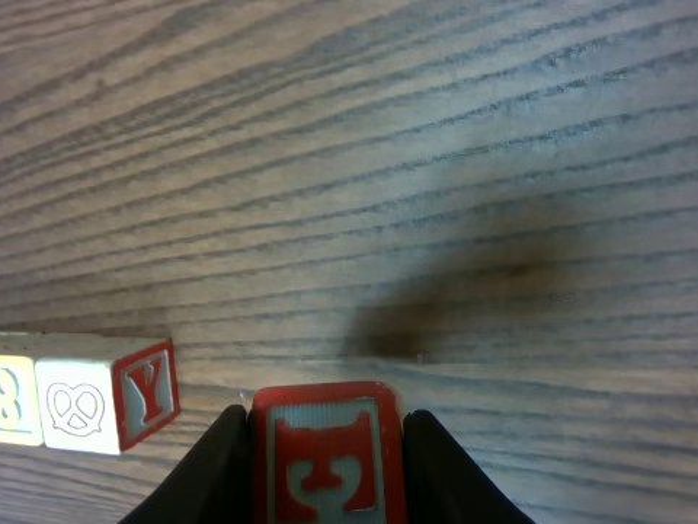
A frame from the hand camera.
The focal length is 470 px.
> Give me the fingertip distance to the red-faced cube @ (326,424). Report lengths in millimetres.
13 millimetres
